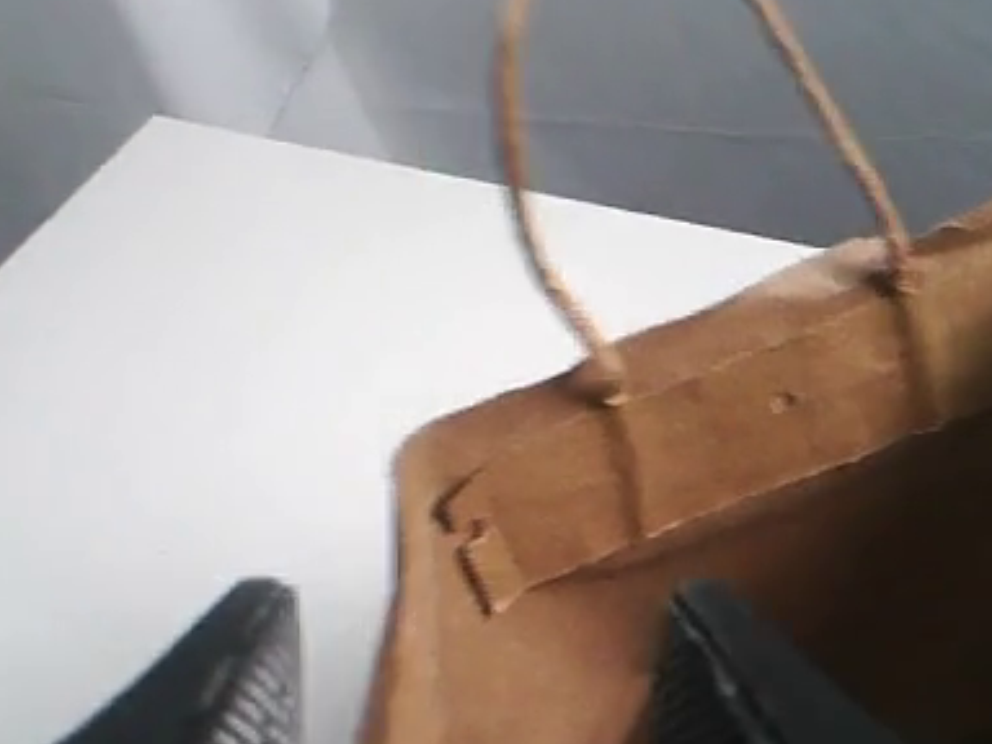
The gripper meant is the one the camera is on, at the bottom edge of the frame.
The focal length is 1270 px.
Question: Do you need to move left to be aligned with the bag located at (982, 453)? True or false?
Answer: False.

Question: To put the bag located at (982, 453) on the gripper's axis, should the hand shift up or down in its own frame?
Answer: down

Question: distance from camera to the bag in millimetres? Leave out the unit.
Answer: 320

